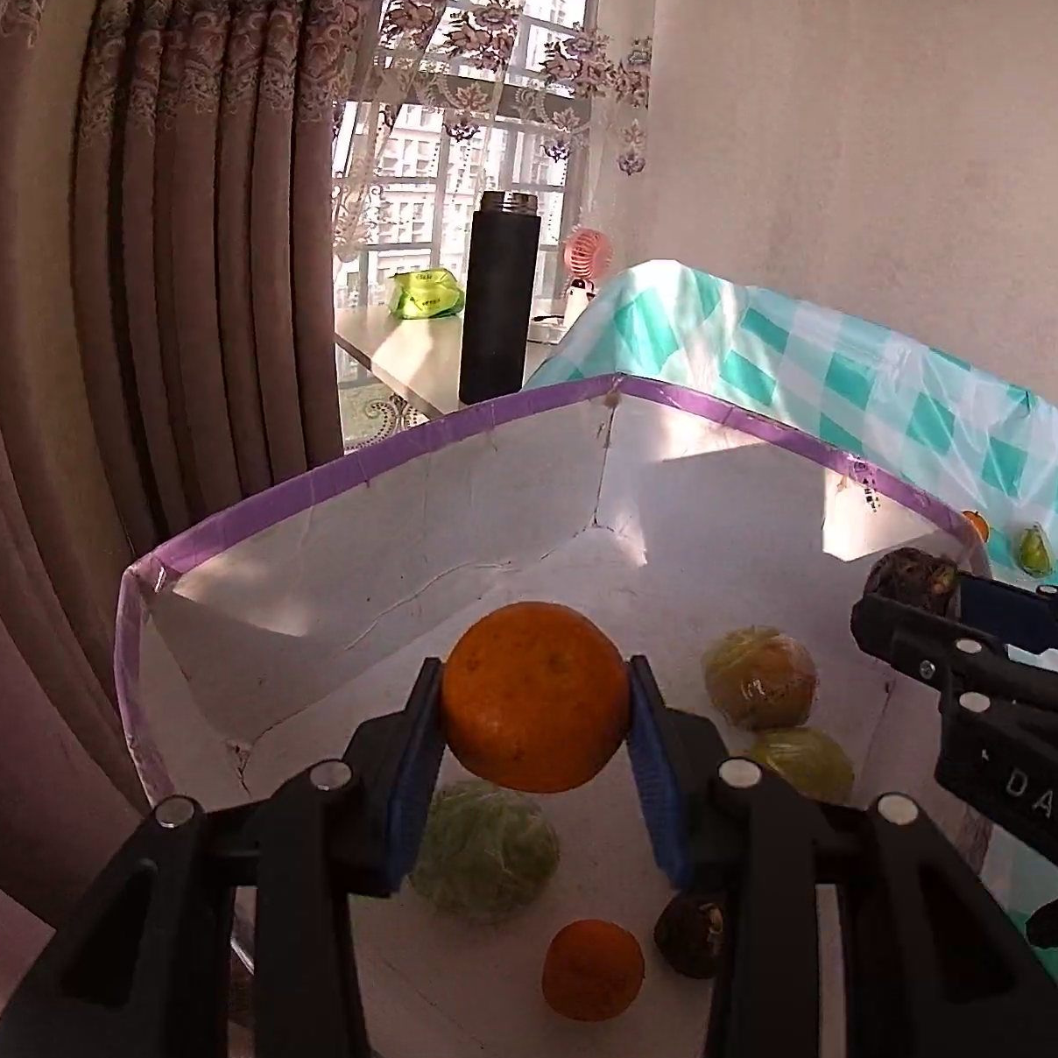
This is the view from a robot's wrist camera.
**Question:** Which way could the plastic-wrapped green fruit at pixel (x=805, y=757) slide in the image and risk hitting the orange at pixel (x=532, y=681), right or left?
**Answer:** left

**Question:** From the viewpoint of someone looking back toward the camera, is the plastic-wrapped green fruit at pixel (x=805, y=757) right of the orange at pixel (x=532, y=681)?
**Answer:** no

